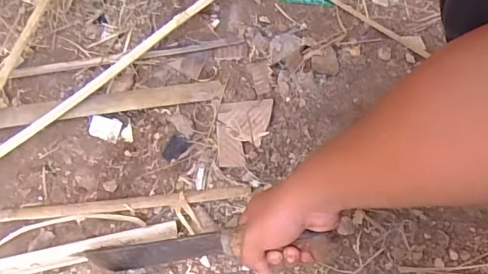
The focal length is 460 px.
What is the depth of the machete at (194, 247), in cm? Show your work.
Endpoints: (94, 265), (331, 233)
True size ≈ 27.3 cm
Size in the image = √((331 − 94)² + (265 − 233)²) = 239 px
Depth = focal length × true size ÷ size in the image = 460 × 27.3 ÷ 239 = 52.5 cm
